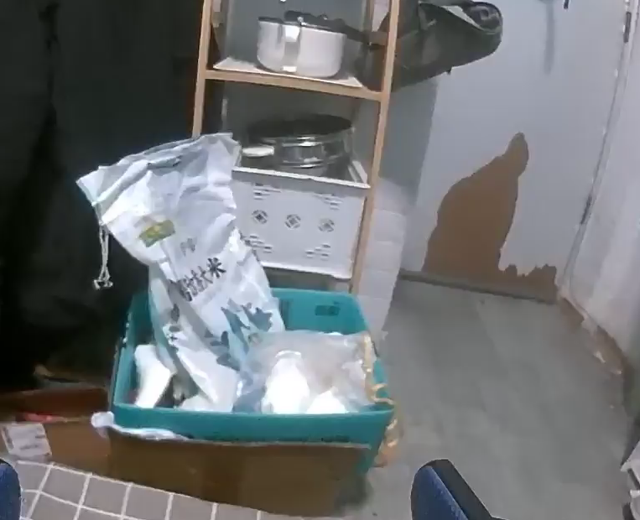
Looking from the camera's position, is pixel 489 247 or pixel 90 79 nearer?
pixel 90 79

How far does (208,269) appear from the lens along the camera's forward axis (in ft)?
2.271

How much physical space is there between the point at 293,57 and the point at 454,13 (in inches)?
10.71

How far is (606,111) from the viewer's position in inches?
61.95

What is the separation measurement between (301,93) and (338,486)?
0.757 metres

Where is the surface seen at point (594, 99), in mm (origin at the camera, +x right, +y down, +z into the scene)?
(964, -569, 1554)

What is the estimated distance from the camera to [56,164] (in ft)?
1.992

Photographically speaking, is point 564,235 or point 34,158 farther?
point 564,235

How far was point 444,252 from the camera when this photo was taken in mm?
1783

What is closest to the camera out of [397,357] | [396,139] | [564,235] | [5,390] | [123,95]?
[123,95]

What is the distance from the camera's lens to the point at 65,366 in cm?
90.9

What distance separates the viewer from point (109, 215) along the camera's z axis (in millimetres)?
559

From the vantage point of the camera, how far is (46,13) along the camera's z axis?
550 mm

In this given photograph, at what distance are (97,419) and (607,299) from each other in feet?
5.539

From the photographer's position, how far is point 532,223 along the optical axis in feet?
5.745

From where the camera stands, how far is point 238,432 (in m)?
0.584

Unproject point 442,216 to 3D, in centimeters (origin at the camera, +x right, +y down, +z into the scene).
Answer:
(41.7, -15.1, 172.5)

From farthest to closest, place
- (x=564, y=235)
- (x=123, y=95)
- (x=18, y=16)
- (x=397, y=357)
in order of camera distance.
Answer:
(x=564, y=235), (x=397, y=357), (x=123, y=95), (x=18, y=16)

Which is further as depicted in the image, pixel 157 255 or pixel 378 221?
pixel 378 221

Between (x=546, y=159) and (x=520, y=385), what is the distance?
0.775 m

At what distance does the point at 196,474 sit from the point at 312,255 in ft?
1.300

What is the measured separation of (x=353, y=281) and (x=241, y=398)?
0.314 meters

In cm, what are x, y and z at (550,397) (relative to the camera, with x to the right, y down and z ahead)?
(66.7, 36.0, 132.8)
